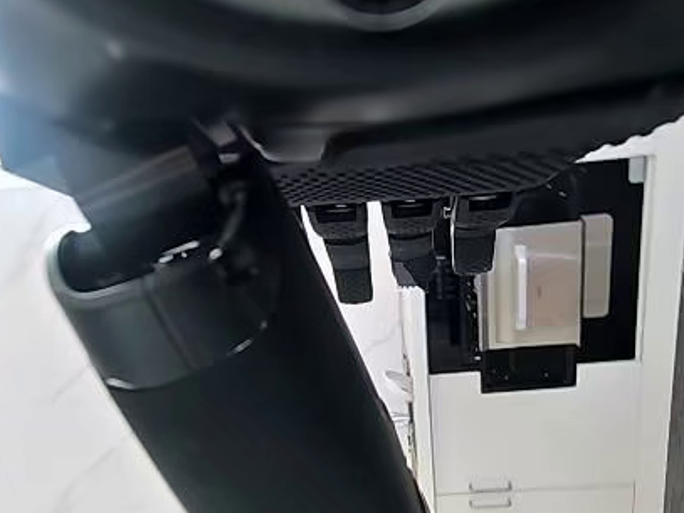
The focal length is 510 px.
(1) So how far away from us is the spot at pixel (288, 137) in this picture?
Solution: 7 centimeters
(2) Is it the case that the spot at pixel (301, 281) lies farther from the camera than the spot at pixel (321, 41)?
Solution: yep
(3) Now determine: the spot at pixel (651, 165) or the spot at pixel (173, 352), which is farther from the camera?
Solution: the spot at pixel (651, 165)
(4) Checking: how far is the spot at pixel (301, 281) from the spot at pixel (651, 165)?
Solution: 151 centimeters
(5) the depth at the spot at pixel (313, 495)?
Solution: 9 centimeters
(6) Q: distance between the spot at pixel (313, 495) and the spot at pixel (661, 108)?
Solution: 8 centimeters
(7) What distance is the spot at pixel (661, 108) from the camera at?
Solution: 7 centimeters
